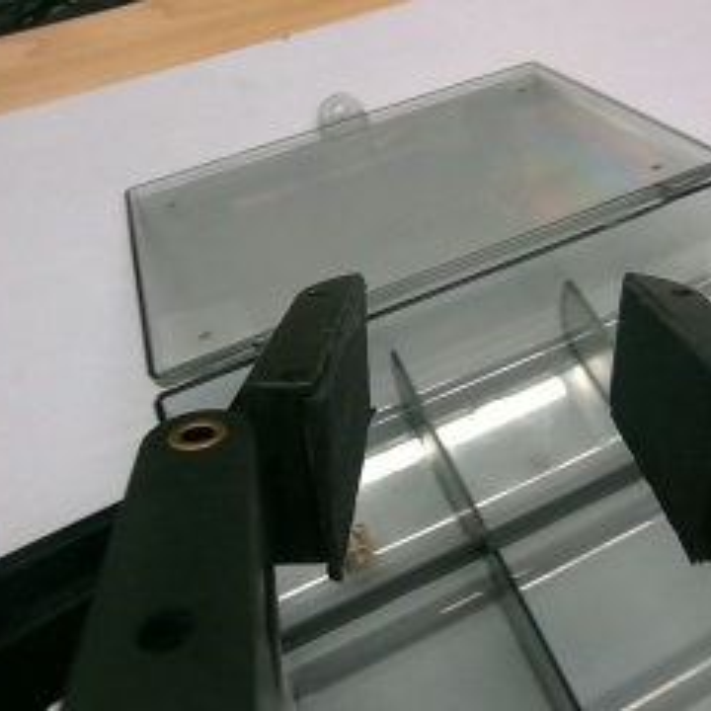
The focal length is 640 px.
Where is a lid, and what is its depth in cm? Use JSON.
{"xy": [431, 185], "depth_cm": 25.5}
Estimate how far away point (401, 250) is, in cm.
23.6
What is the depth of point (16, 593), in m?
0.066
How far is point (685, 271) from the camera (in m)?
0.227
